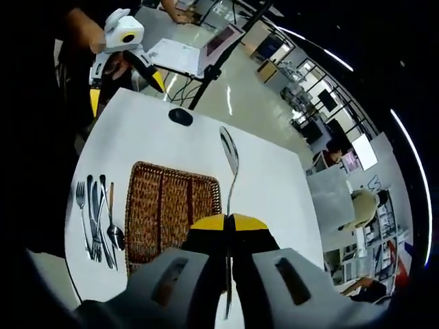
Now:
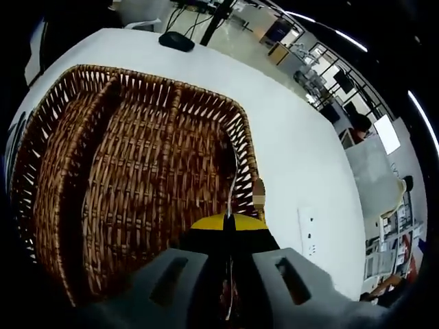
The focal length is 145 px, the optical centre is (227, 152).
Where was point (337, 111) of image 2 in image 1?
[320, 128]
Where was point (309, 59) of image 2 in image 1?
[296, 77]
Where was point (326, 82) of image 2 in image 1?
[312, 98]
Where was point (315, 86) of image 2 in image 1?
[301, 101]
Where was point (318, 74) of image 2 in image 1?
[305, 90]
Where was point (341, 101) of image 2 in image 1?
[325, 118]
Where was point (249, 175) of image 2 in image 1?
[218, 208]
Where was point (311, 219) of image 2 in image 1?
hidden
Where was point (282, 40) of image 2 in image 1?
[272, 56]
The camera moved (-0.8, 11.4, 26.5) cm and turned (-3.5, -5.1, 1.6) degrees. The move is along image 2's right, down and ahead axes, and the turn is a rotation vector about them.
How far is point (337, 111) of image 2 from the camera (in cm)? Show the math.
In image 1: (320, 128)
Lens distortion: too large to triangulate
Estimated depth ≈ 310.3 cm
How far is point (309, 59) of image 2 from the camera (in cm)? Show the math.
In image 1: (296, 77)
Lens distortion: too large to triangulate
Estimated depth ≈ 366.0 cm
